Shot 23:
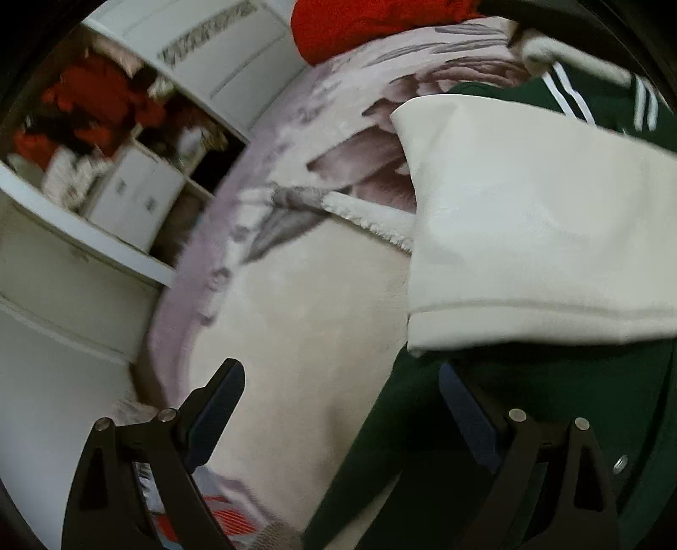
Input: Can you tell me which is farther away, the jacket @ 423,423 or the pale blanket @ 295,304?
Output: The pale blanket
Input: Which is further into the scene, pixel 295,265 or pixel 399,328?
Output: Pixel 295,265
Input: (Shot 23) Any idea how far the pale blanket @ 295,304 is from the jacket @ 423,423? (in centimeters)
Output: 17.2 cm
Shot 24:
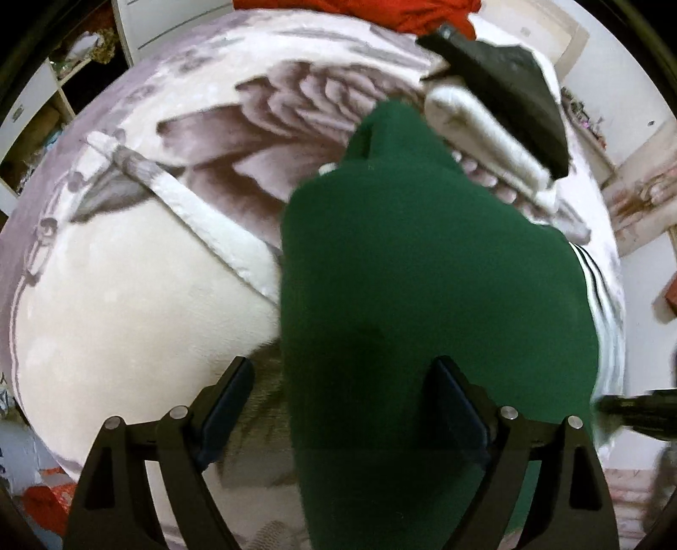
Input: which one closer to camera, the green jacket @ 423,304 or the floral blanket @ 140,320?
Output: The green jacket
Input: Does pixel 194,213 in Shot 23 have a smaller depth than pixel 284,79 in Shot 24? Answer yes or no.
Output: No
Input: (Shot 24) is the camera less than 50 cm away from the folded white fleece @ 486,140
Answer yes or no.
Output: Yes
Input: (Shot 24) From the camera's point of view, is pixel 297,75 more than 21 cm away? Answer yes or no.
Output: Yes
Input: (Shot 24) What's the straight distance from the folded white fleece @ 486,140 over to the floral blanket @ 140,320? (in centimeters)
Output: 42.3 cm
